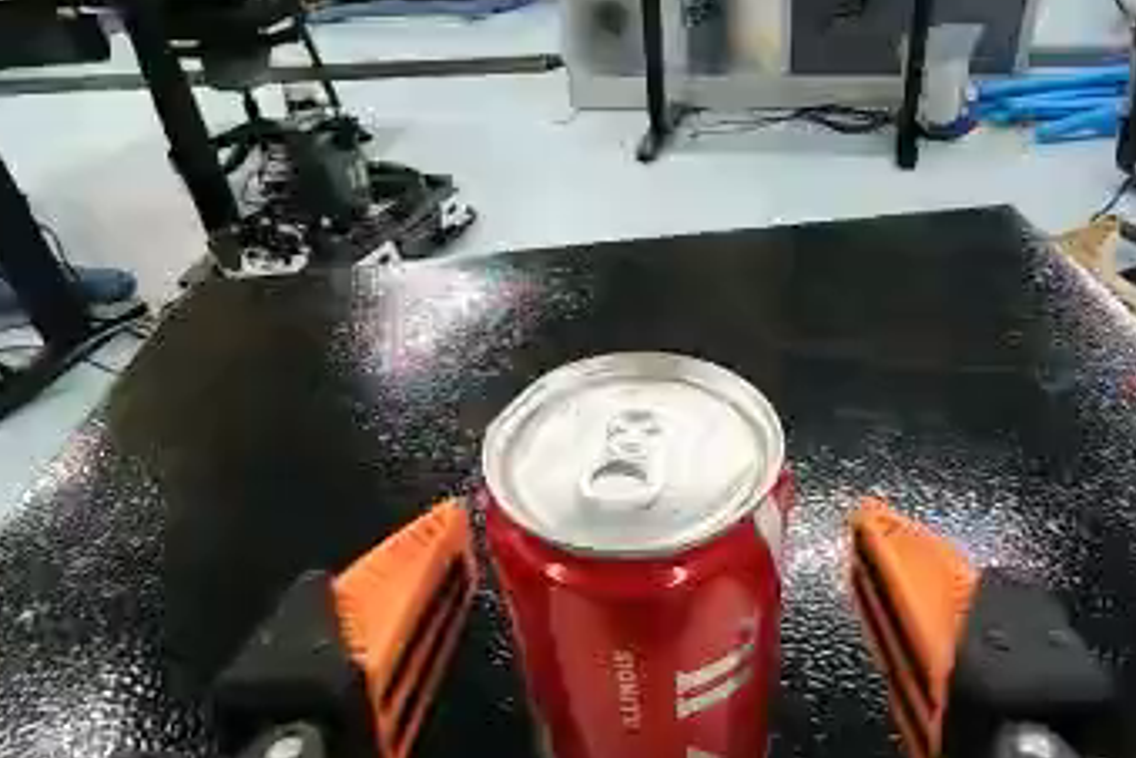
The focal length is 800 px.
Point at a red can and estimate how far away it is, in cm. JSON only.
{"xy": [638, 481], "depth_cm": 13.8}
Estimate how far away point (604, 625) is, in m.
0.135
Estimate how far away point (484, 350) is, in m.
0.372
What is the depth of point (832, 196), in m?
2.481
